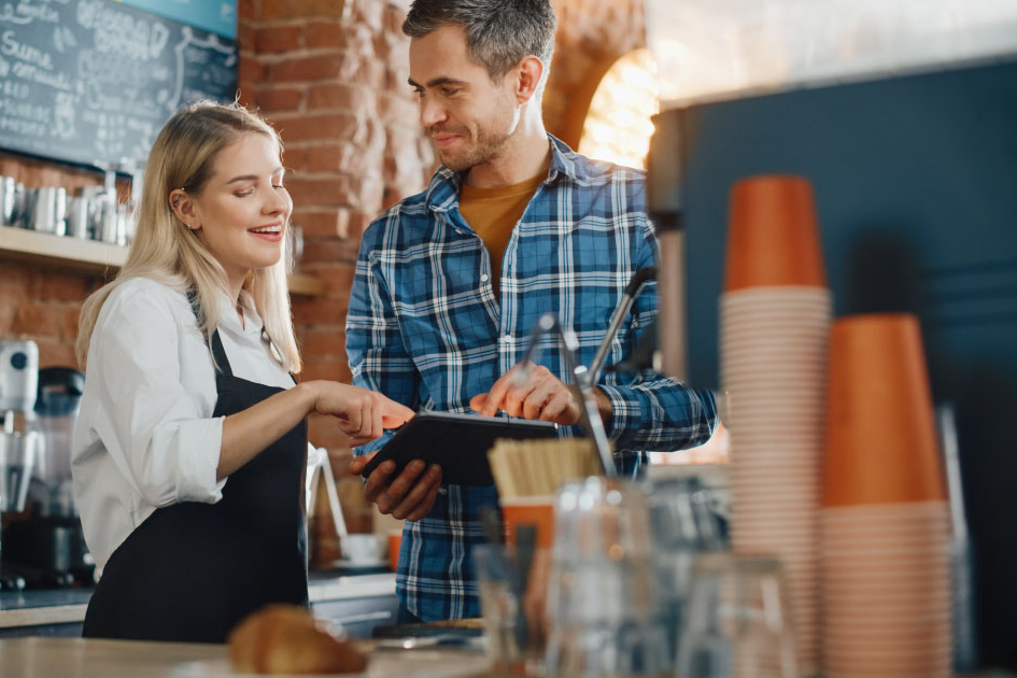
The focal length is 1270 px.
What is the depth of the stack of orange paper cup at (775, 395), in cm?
86.0
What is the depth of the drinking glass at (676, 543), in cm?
83.2
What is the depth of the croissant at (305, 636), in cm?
90.7
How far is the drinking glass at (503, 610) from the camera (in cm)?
91.7
